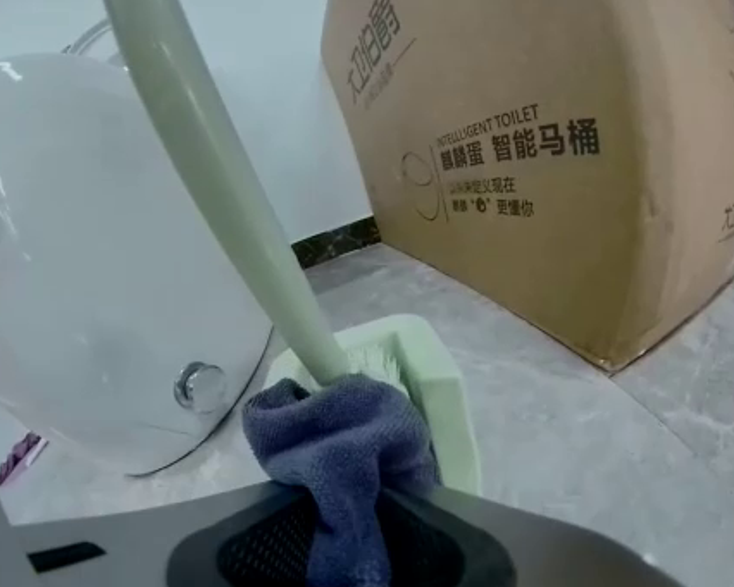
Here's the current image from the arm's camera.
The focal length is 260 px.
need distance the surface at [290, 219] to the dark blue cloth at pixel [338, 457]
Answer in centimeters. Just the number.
85.0
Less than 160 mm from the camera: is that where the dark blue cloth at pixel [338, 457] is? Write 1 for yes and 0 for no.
1
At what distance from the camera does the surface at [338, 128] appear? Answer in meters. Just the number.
0.780
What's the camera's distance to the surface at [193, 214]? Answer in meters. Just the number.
0.261
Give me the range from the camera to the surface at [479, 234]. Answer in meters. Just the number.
0.334
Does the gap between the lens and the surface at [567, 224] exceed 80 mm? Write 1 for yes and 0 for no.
1
